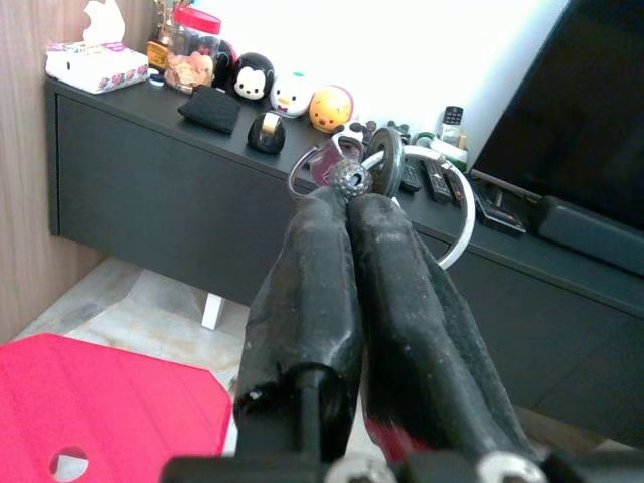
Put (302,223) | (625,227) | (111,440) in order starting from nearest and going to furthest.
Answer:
(302,223), (111,440), (625,227)

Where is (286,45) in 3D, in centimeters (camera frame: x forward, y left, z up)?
(102.7, 8.8, 47.1)

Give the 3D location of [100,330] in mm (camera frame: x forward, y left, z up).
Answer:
(998, 547, -246)

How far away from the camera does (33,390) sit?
40.9 cm

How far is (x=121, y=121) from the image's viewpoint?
29.39 inches

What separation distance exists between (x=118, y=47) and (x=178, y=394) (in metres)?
0.677

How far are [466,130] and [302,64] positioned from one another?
0.462 meters

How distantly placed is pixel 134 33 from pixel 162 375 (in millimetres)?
817

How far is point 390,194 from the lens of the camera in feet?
0.321

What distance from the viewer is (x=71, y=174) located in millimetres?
817

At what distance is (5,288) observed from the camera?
2.704ft

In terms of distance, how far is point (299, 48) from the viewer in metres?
1.027

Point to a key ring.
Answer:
(443, 200)

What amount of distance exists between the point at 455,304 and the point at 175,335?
111.1 cm

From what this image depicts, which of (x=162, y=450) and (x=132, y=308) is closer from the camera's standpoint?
(x=162, y=450)

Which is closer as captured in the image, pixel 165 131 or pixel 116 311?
pixel 165 131

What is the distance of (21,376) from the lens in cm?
41.7

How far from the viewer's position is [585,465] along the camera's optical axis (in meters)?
0.052
